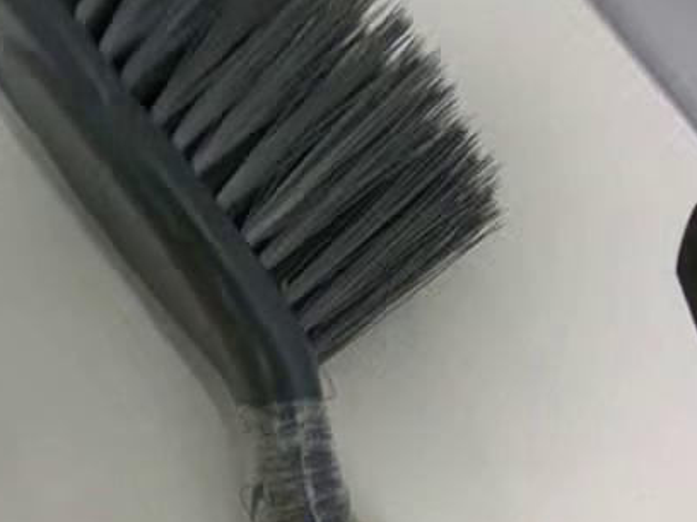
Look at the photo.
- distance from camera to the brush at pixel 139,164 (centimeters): 23
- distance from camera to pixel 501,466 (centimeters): 28
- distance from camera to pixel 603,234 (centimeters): 31
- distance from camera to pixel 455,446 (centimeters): 28
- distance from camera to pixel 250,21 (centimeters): 24
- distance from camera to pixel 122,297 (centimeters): 27
